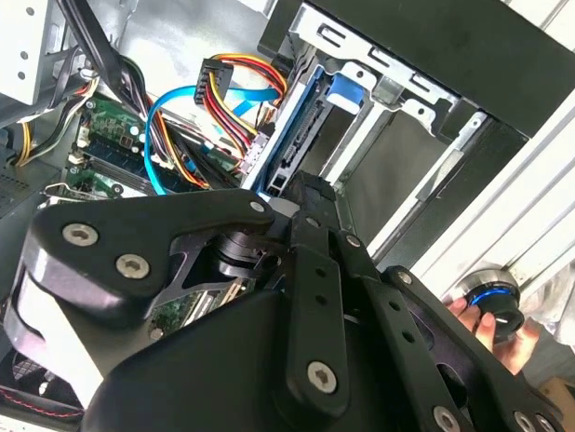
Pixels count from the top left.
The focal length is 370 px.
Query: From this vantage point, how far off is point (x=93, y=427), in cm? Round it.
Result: 5 cm
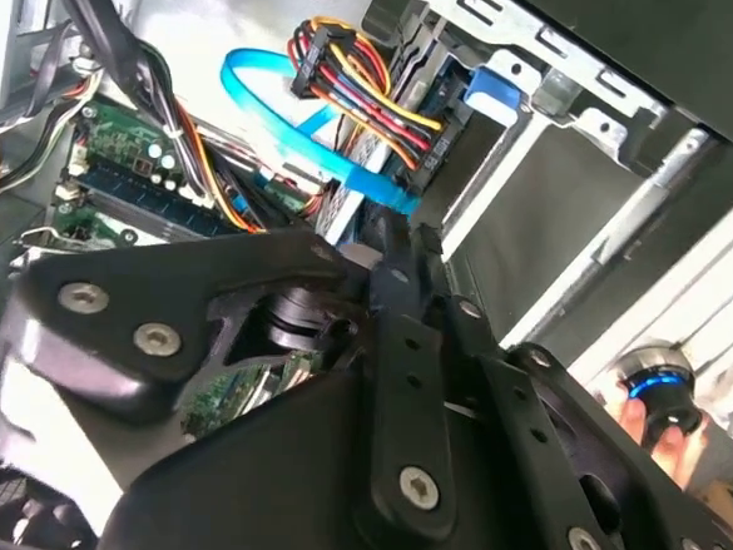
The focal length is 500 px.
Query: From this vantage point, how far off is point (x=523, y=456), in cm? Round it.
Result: 8 cm
